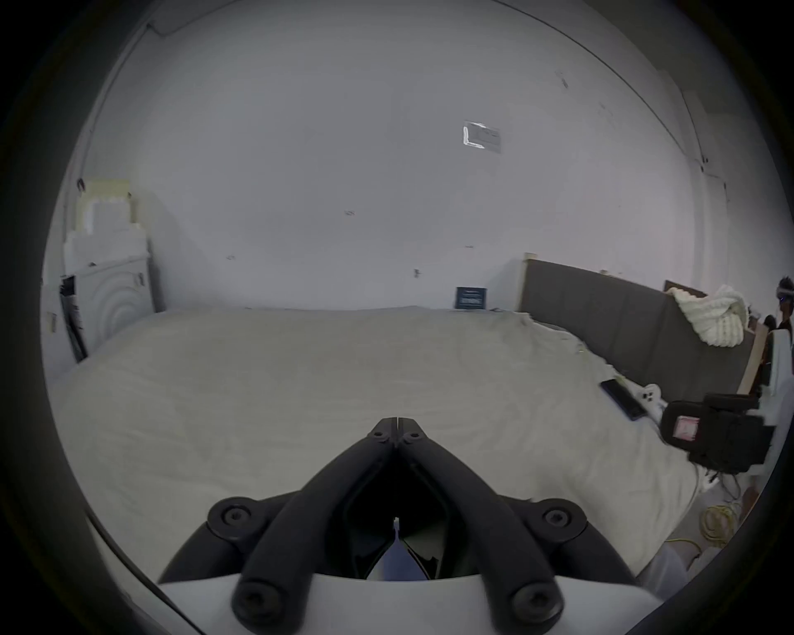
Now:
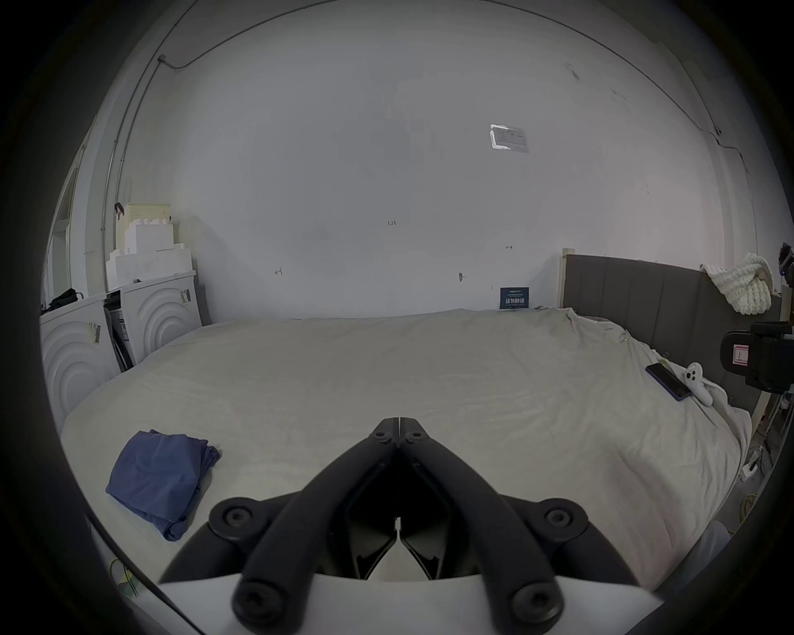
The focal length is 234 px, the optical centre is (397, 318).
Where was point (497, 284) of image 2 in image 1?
[453, 283]
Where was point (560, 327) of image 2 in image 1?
[514, 333]
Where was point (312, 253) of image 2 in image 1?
[266, 240]
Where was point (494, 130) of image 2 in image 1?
[468, 126]
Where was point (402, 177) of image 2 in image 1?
[366, 167]
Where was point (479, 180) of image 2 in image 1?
[445, 176]
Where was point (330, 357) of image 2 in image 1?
[273, 355]
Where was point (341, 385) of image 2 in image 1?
[280, 387]
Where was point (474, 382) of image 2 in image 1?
[417, 391]
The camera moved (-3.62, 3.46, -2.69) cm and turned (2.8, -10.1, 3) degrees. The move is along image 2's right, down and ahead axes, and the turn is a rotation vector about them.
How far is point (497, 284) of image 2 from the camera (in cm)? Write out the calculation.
In image 1: (453, 283)
Lens distortion: small
Corrected for the turn = (453, 283) rotated by (-2.8, 10.1, -3) degrees = (497, 289)
Shift in y = 289 - 284 = 5 px, too small to triangulate
Depth ~ 115.3 cm
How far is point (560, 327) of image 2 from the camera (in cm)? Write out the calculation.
In image 1: (514, 333)
Lens distortion: too large to triangulate
Depth ~ 77.2 cm
